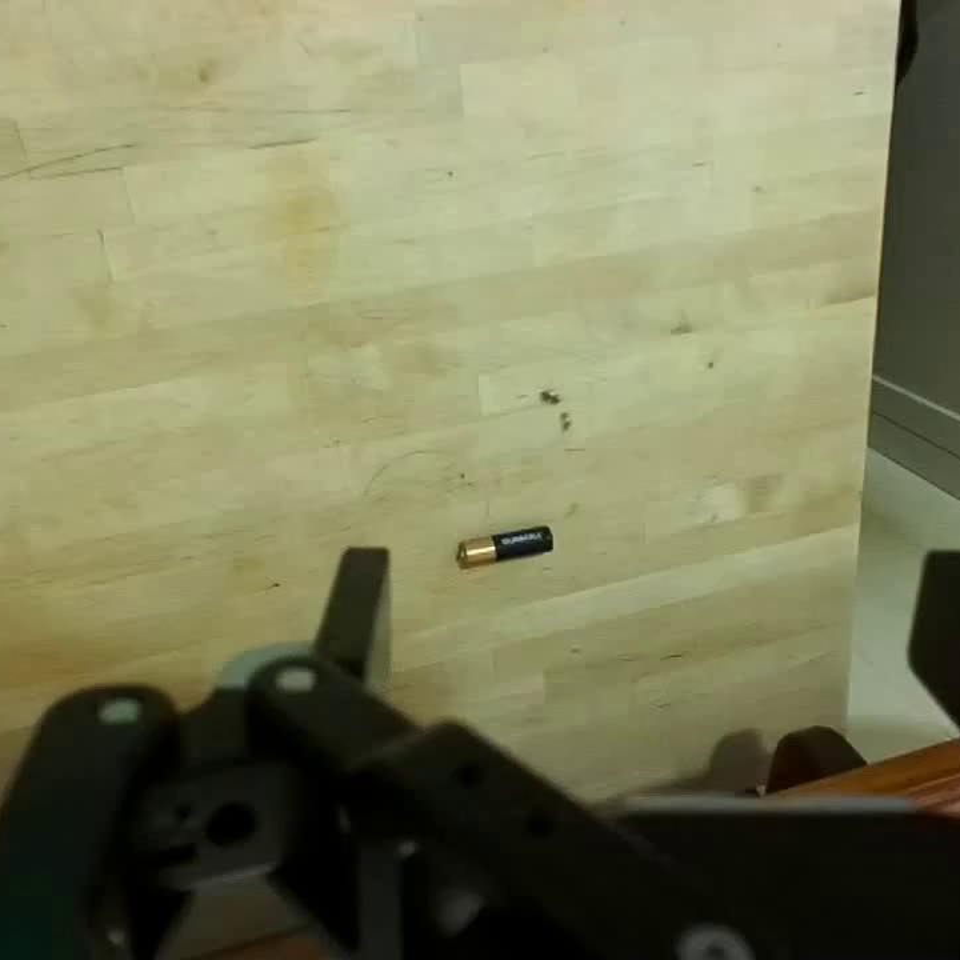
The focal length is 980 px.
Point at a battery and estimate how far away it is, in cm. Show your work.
Location: (506, 546)
Endpoints: (457, 555), (552, 538)
Span in the image = sqrt((552 - 457)^2 + (555 - 538)^2) = 97 px
Real span: about 5.3 cm
Depth = focal length * real span / span in the image = 980 * 5.3 / 97 = 53.5 cm
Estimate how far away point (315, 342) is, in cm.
45.8
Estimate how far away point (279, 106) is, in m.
0.41
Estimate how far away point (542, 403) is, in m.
0.50
